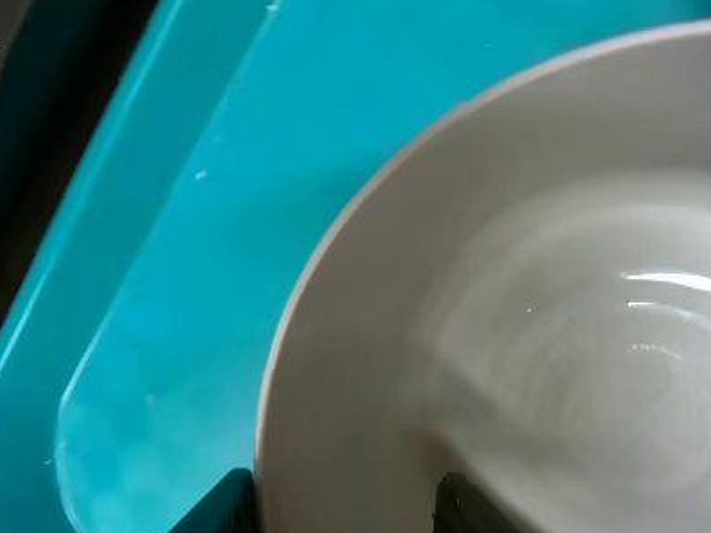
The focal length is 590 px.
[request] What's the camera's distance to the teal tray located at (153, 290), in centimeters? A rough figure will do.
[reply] 15 centimeters
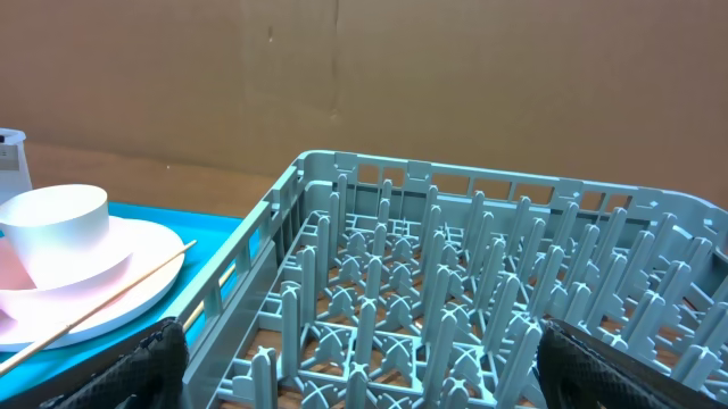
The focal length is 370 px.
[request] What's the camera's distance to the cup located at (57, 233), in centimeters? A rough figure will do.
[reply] 29 centimeters
